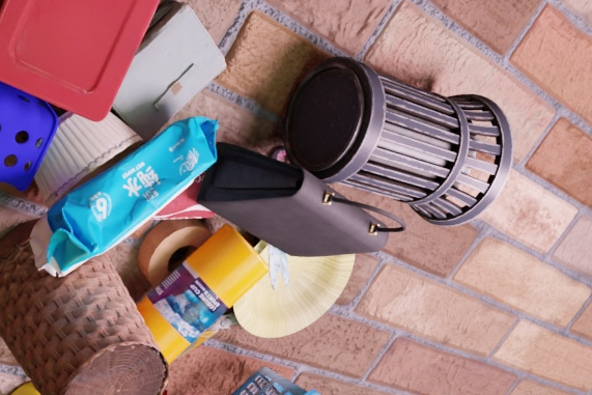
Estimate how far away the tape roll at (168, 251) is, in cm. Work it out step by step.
Endpoints: (143, 277), (205, 221)
Real size ≈ 9.9 cm
Size in the image = √((205 − 143)² + (277 − 221)²) = 84 px
Focal length ≈ 950 px
Depth = focal length × real size / size in the image = 950 × 9.9 / 84 = 112.0 cm
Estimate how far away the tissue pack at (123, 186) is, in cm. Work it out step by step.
Endpoints: (33, 257), (216, 136)
Real size ≈ 21.5 cm
Size in the image = √((216 − 33)² + (257 − 136)²) = 219 px
Depth = focal length × real size / size in the image = 950 × 21.5 / 219 = 93.3 cm
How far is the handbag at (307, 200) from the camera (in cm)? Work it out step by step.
Endpoints: (210, 167), (378, 251)
Real size ≈ 20.1 cm
Size in the image = √((378 − 210)² + (251 − 167)²) = 188 px
Depth = focal length × real size / size in the image = 950 × 20.1 / 188 = 101.6 cm
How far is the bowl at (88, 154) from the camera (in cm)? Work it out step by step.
Endpoints: (38, 198), (134, 130)
Real size ≈ 11.5 cm
Size in the image = √((134 − 38)² + (198 − 130)²) = 118 px
Depth = focal length × real size / size in the image = 950 × 11.5 / 118 = 92.6 cm
